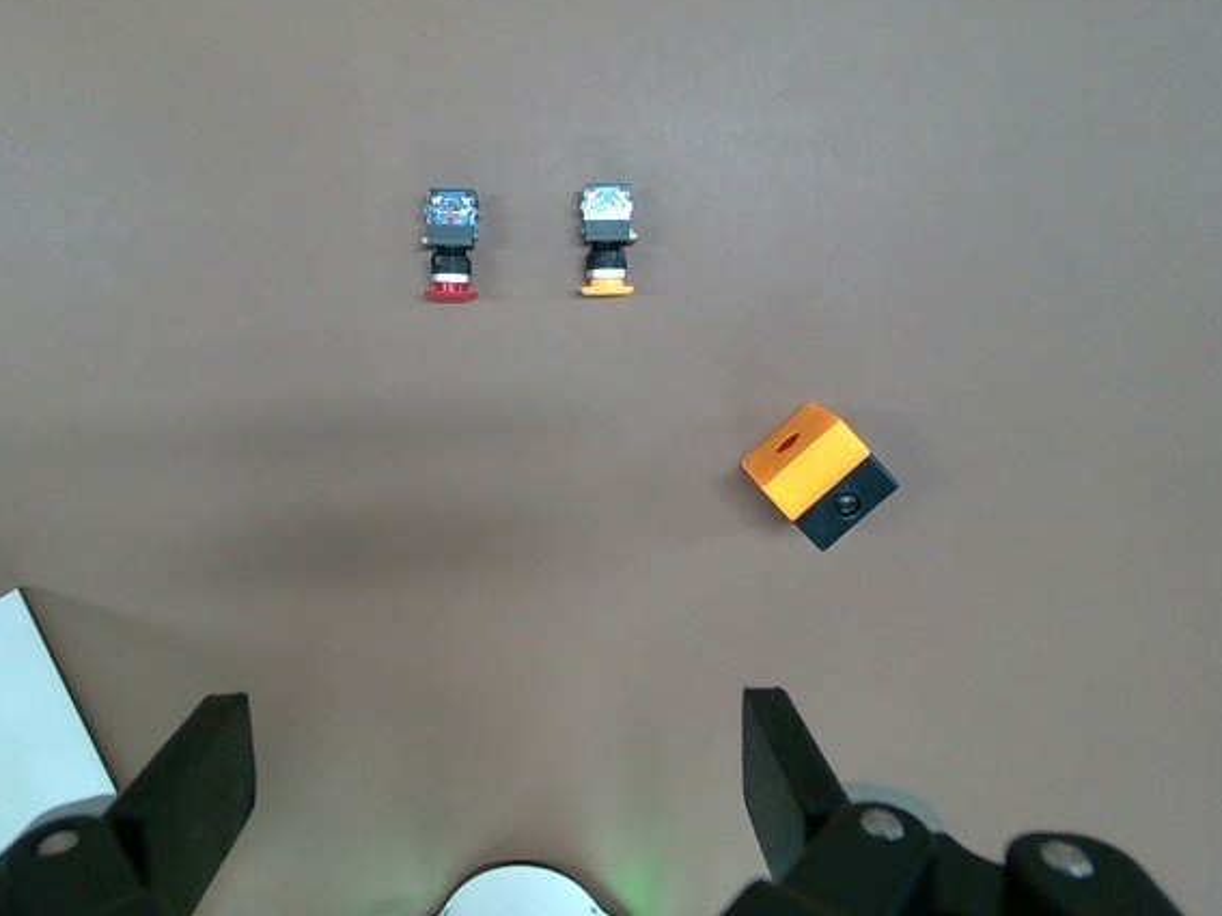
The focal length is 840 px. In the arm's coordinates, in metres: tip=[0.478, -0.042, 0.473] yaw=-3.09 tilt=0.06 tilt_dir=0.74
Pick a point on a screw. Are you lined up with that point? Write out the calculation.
Screw: at (1061, 856)
Spot straight below the gripper: (560, 384)
Error right in the picture ≈ 0.072 m
Error up in the picture ≈ 0.017 m (measured in the arm's xy plane; from this camera angle, the point appears below the landing spot)
Picture right, in the arm's axes = (cos(yaw), sin(yaw)) = (cos(-3.09), sin(-3.09)) = (-0.999, -0.052)
Picture up, in the arm's axes = (-sin(yaw), cos(yaw)) = (0.052, -0.999)
Move = error right * picture right + error up * picture up = 0.072 * (-0.999, -0.052) + 0.017 * (0.052, -0.999) = (-0.071, -0.021) m
New position = tip + move = (0.478, -0.042) + (-0.071, -0.021) = (0.407, -0.063) m
Distance to move = sqrt((-0.071)^2 + (-0.021)^2) = 0.074 m
Lined up (within 0.02 m)? 0.074 >= 0.02, so no
